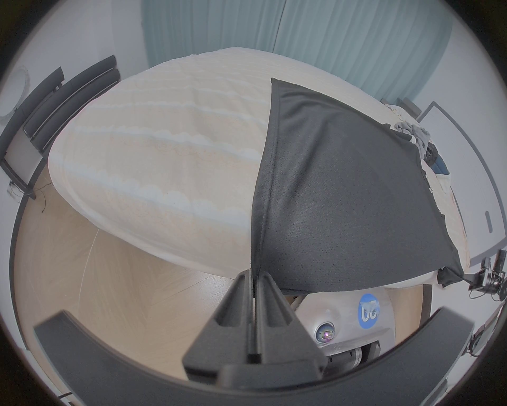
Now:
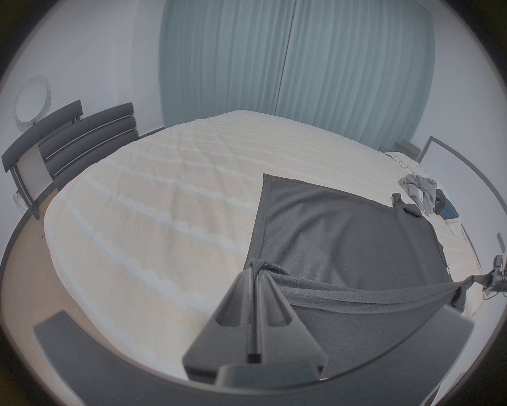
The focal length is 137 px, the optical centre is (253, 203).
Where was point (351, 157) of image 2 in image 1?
[351, 94]
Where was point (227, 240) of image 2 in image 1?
[248, 116]
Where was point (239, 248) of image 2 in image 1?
[259, 120]
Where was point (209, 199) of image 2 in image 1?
[226, 95]
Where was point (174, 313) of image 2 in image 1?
[208, 157]
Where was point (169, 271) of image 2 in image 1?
[200, 132]
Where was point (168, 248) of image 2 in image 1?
[196, 120]
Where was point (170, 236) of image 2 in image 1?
[197, 114]
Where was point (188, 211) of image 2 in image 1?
[209, 101]
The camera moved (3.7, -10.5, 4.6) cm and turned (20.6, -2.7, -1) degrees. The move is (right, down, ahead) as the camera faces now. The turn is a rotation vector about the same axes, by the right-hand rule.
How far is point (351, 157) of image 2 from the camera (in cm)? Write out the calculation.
Same point in image 1: (351, 94)
Lens distortion: too large to triangulate
Depth by eye ≈ 52.7 cm
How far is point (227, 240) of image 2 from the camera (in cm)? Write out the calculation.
Same point in image 1: (248, 116)
Lens distortion: too large to triangulate
Depth by eye ≈ 17.3 cm
